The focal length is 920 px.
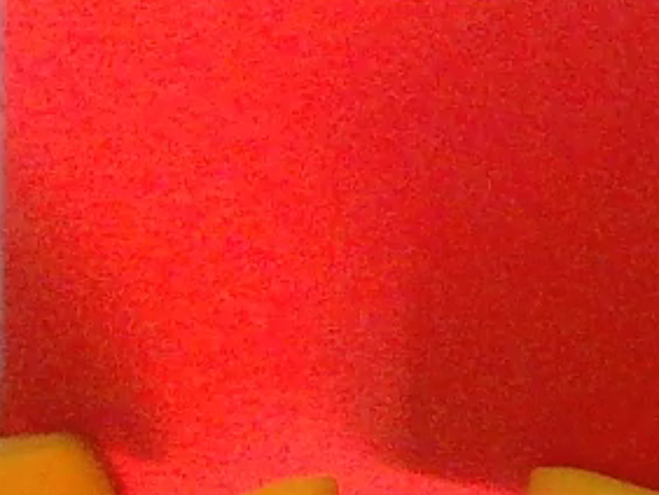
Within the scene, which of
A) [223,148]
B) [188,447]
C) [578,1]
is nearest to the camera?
[578,1]

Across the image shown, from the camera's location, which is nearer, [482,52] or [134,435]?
[482,52]

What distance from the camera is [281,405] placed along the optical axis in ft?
0.359

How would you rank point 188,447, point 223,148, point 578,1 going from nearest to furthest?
point 578,1
point 223,148
point 188,447

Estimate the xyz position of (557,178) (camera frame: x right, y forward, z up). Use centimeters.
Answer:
(2.0, 7.7, 0.6)

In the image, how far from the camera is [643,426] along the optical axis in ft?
0.266

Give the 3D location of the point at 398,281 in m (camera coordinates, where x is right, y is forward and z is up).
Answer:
(0.007, 0.092, -0.003)

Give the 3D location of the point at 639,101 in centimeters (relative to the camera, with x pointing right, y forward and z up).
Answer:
(2.5, 7.0, 1.2)

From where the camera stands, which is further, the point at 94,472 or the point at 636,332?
the point at 94,472

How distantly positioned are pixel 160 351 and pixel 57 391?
0.026m

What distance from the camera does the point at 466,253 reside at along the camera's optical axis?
8.5 centimetres

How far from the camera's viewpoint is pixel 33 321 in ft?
0.444

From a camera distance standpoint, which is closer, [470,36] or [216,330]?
[470,36]

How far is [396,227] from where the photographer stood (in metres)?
0.089

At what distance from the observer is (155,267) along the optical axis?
4.50 inches

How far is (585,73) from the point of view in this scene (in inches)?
2.82

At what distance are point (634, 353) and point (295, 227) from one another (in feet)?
0.123

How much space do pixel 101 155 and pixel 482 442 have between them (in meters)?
0.056

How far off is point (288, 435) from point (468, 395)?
0.028 metres

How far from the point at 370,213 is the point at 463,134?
0.014 m

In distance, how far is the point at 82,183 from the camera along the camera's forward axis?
11.7cm

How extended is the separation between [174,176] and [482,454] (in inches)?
1.81

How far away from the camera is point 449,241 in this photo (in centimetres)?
8.6
